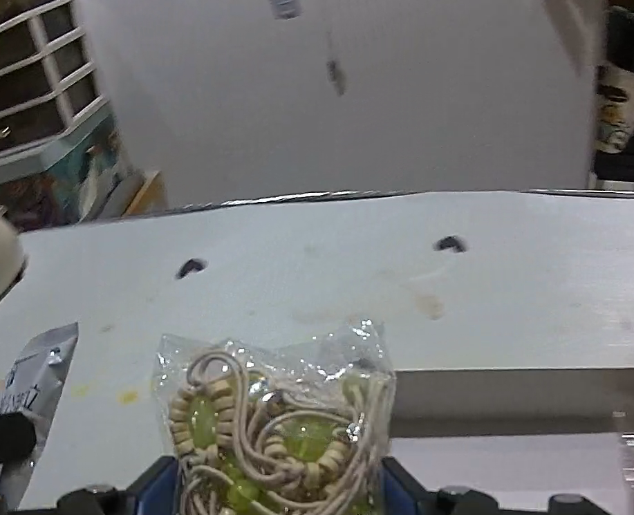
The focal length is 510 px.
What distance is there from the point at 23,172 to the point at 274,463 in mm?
1069

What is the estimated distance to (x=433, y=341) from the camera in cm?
39.9

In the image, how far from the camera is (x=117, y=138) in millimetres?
1237

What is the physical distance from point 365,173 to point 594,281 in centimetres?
85.9

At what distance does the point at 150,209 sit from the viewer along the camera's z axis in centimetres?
126.7

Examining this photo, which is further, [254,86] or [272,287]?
[254,86]

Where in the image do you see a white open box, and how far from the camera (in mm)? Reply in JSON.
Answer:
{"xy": [582, 392], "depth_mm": 301}

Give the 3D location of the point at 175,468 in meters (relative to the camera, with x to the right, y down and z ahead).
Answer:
(-0.038, 0.056, 0.126)

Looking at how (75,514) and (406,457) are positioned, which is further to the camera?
(406,457)

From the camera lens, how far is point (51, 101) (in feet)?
3.167

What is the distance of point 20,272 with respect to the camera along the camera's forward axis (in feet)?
1.928

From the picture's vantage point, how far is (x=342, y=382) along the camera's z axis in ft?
0.487

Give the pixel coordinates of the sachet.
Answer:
(31, 392)

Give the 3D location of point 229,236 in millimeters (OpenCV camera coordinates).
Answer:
(-96, -24, 562)

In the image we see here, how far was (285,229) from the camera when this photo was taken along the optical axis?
1.818 feet

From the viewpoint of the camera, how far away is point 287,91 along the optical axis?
1151mm

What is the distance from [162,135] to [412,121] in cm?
61.3

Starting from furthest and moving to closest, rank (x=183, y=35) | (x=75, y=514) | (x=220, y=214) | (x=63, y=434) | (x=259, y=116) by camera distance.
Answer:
(x=259, y=116) > (x=183, y=35) > (x=220, y=214) > (x=63, y=434) > (x=75, y=514)

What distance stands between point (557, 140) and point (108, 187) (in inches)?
42.73
